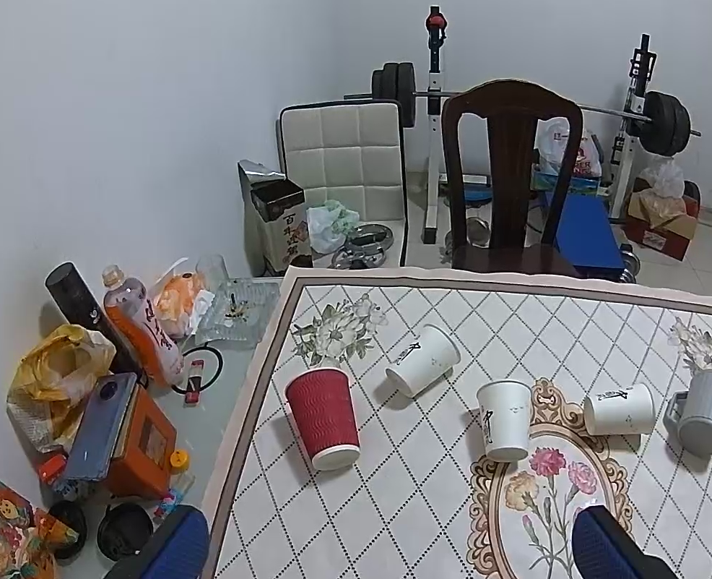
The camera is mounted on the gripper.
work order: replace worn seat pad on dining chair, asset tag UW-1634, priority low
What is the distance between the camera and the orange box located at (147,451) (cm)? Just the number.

51.0

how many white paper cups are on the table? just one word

three

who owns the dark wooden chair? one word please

unknown

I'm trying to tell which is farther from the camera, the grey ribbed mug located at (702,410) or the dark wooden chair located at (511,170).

dark wooden chair

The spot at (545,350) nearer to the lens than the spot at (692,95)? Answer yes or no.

Yes.

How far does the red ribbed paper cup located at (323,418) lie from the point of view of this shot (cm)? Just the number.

51.5

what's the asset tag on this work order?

it's UW-1634

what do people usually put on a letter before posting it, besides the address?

a postage stamp

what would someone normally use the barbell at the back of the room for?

it's used for lifting weights to build strength.

